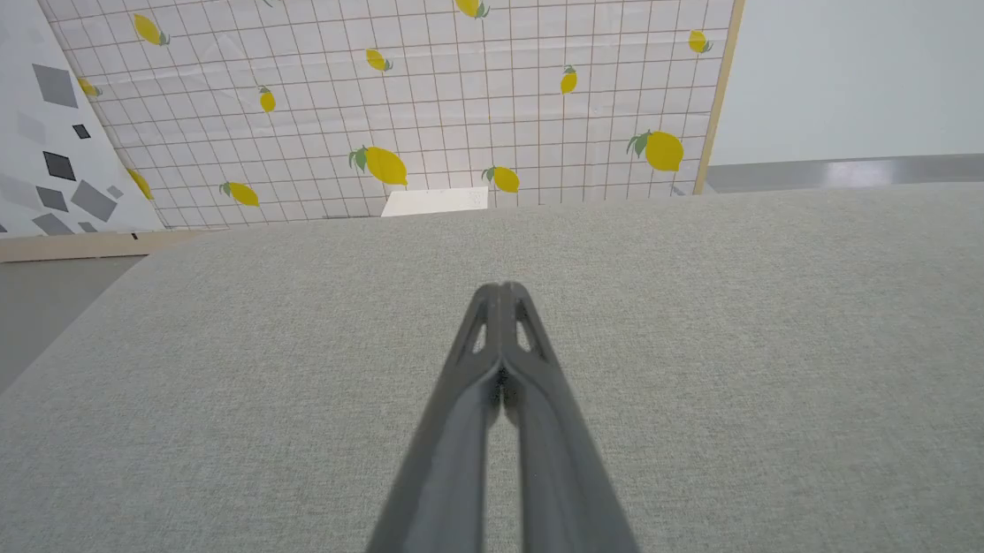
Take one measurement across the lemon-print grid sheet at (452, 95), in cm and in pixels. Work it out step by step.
Actual span ≈ 127.0 cm
Endpoints: (87, 95), (717, 95)
Apparent span = 717 - 87 = 630 px
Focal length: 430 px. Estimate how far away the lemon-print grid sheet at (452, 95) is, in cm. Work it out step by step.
Depth = focal length · actual span / apparent span = 430 · 127.0 / 630 = 86.7 cm
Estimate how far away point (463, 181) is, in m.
0.964
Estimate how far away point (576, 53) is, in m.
0.798
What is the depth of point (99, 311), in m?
0.388
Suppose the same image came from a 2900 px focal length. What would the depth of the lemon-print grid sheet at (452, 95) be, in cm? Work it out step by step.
Depth = focal length · actual span / apparent span = 2900 · 127.0 / 630 = 584.6 cm
